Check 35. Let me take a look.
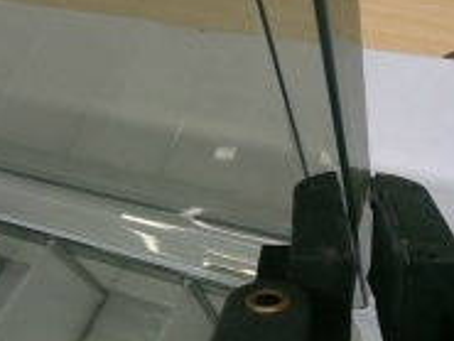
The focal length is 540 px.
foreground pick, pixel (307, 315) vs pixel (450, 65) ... pixel (307, 315)
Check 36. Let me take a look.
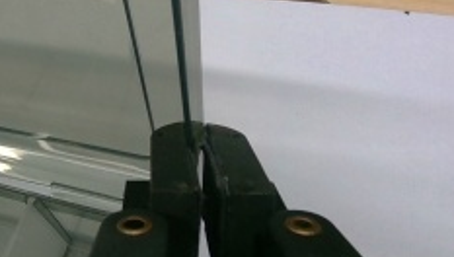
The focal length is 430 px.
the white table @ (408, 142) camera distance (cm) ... 18.8
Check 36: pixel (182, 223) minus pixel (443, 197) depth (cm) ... -9.9
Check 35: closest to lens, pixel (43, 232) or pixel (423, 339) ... pixel (423, 339)
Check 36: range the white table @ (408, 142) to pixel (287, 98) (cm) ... 5.2
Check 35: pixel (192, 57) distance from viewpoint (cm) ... 9.4
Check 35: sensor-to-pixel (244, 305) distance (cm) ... 6.8
